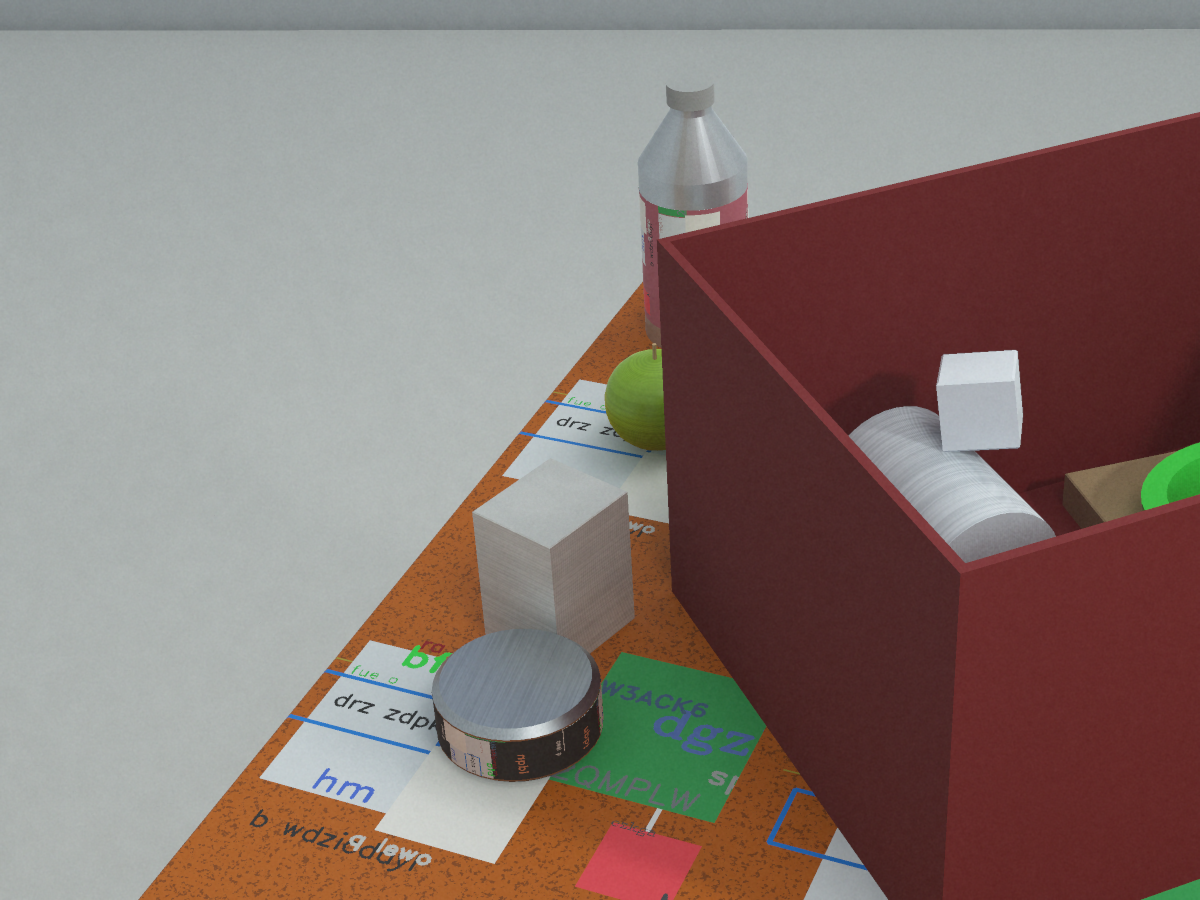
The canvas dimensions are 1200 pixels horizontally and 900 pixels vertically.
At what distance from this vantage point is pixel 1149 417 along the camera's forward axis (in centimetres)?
120.5

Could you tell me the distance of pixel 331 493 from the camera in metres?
2.694

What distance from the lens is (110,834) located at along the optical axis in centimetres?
218.9

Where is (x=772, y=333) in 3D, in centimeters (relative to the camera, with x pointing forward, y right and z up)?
(107.1, 8.9, 6.0)

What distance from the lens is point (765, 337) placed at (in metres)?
1.071

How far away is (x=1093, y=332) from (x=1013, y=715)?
37.5 cm

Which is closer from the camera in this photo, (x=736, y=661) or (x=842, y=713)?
(x=842, y=713)

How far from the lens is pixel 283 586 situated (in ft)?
8.311

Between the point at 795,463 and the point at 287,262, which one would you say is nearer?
the point at 795,463

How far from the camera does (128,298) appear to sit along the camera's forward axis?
3158 mm

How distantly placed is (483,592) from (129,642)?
1.456 m

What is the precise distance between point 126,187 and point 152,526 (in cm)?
101.0

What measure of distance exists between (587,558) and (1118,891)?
312 mm

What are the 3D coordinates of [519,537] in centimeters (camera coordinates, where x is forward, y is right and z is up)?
(105.3, -4.1, -4.5)

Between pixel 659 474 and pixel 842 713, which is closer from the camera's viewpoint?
pixel 842 713

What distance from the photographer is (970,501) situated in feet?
3.346

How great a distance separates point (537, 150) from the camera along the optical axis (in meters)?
3.512
